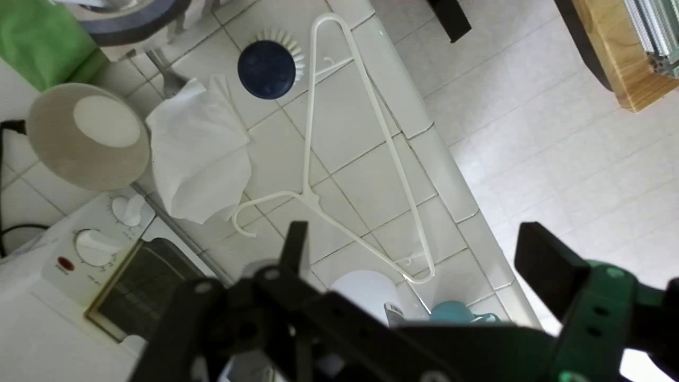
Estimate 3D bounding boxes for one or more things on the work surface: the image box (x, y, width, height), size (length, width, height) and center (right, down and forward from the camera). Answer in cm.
1. blue scrub brush: [238, 29, 67, 70], [5.9, 5.7, 8.0], [-7.2, -13.9, 42.0] cm
2. beige bowl: [26, 83, 124, 108], [12.0, 10.8, 5.6], [-28.4, -6.6, 45.6] cm

